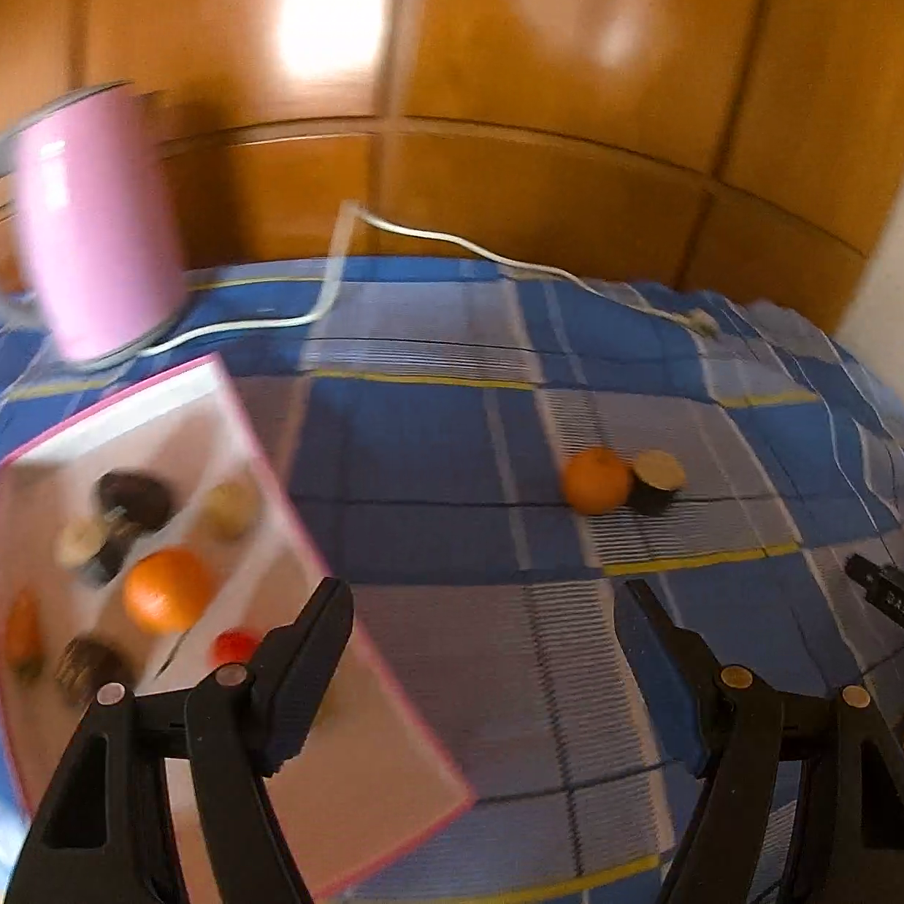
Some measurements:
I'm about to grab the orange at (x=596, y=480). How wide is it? 4.1 cm
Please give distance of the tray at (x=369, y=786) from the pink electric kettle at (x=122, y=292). 37.8 cm
